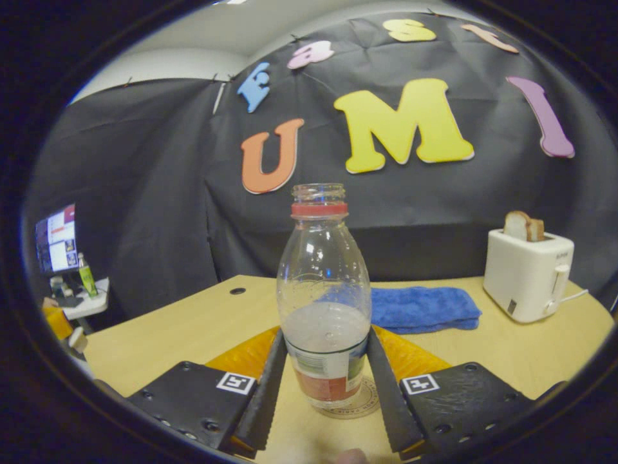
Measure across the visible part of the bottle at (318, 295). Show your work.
True span ≈ 5.4 cm
Opposite edges: (277, 297), (370, 294)
Apparent span = √((370 - 277)² + (297 - 294)²) = 93 px
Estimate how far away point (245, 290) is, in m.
0.63
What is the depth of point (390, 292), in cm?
48.0
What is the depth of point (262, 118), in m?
0.80
